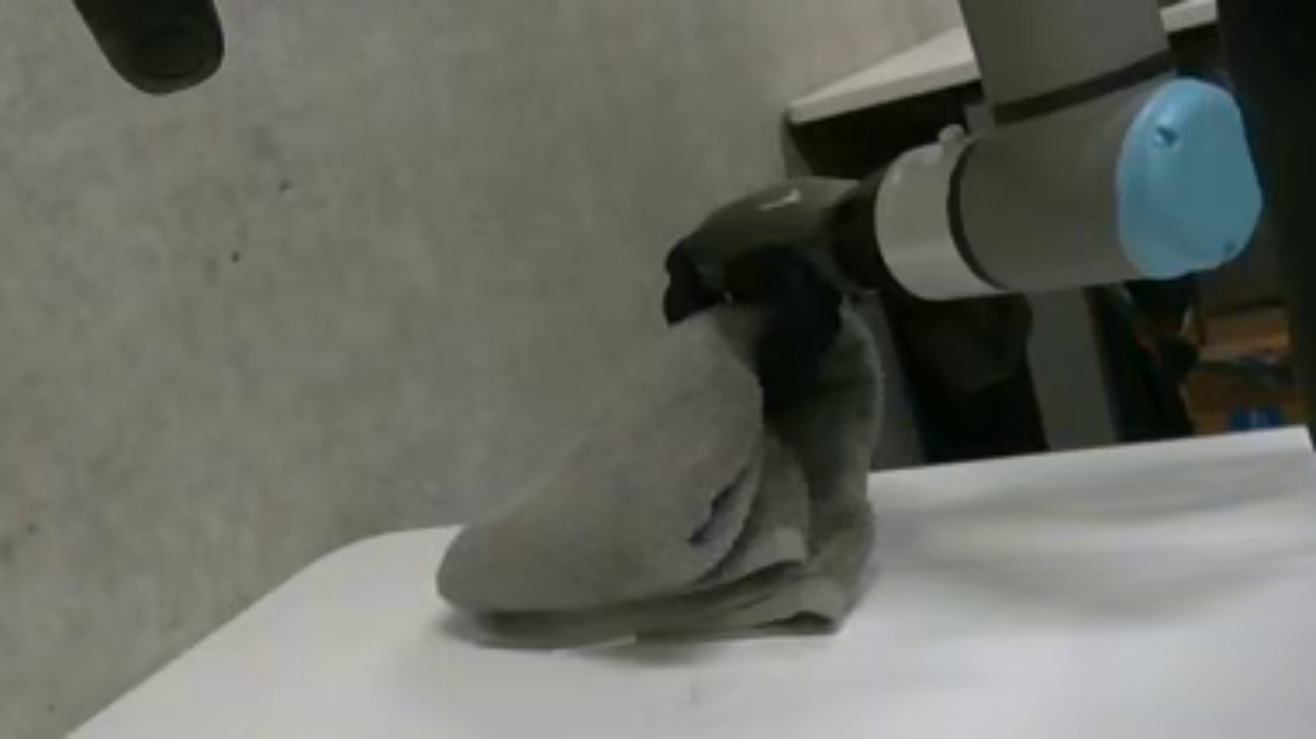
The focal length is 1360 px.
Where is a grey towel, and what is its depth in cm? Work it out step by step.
Pixel: (702, 509)
Edge pixels: (651, 359), (670, 634)
Span in pixels = √((670 − 651)² + (634 − 359)²) = 276 px
Actual span ≈ 12.4 cm
Depth = focal length × actual span / span in pixels = 1360 × 12.4 / 276 = 61.1 cm
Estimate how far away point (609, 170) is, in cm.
134.1
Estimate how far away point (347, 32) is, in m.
1.02
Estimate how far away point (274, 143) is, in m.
0.94
